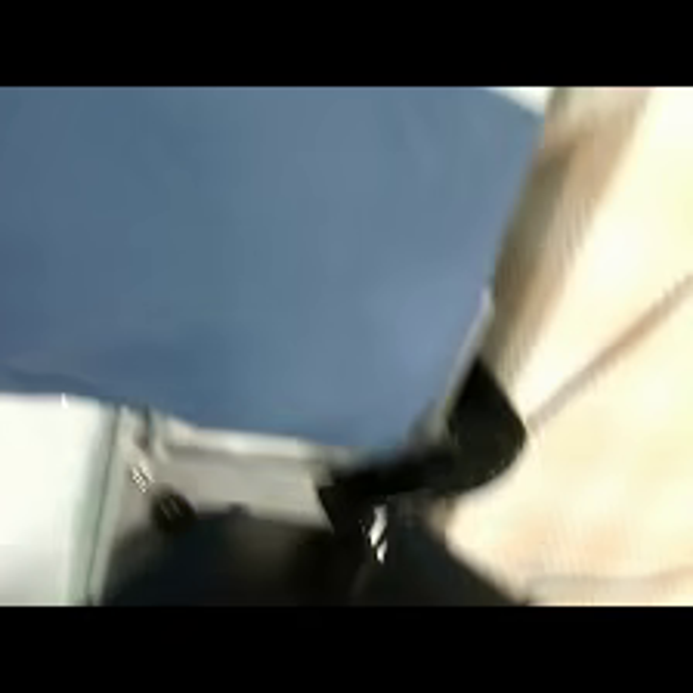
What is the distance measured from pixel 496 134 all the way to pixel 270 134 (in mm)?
107

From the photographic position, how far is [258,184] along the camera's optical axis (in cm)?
31.1

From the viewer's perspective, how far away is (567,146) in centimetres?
35.1

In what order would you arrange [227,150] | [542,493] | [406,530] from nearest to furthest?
[406,530] < [227,150] < [542,493]

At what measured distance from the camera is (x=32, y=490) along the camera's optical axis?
0.366m

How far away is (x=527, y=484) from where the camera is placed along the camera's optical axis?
1.505 feet

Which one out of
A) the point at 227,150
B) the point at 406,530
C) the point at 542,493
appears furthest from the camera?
the point at 542,493

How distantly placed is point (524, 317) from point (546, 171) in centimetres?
7.9

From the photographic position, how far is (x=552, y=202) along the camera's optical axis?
0.364m

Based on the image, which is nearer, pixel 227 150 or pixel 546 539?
pixel 227 150

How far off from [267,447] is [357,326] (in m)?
0.085

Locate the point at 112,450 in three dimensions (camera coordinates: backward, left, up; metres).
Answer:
(-0.365, 0.097, -0.034)

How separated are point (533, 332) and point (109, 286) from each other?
0.764 ft

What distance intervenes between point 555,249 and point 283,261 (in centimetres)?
15.2

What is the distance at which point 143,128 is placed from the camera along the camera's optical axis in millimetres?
290

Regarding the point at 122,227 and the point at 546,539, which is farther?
the point at 546,539

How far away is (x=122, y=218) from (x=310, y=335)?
4.19 inches

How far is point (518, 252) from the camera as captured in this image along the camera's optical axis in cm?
37.4

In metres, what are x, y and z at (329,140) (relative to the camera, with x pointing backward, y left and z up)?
(-0.311, -0.013, 0.107)

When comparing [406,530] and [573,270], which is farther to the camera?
[573,270]

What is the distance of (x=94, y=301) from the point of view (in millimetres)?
317

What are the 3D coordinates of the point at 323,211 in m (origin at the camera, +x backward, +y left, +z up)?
(-0.325, -0.010, 0.079)

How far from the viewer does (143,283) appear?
0.319 meters
